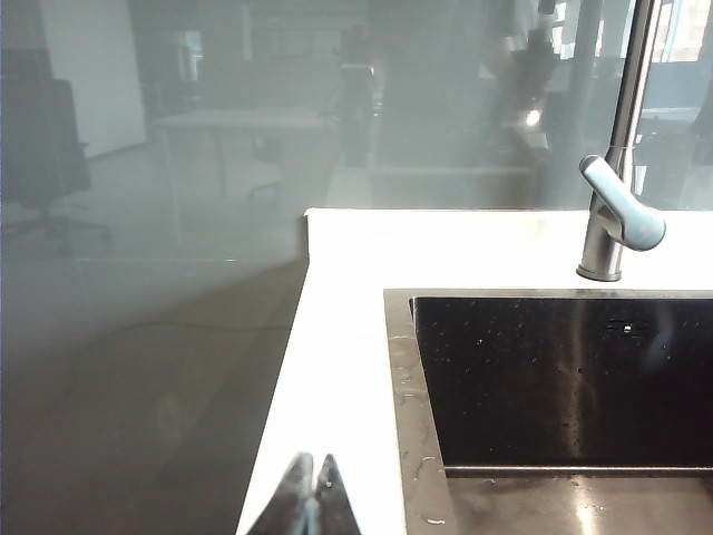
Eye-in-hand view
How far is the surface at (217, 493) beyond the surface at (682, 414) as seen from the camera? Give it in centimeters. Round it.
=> 26cm
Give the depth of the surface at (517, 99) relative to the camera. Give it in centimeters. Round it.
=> 59cm
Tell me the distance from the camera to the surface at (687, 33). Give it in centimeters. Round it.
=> 56cm
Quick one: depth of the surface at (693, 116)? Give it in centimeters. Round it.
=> 60cm
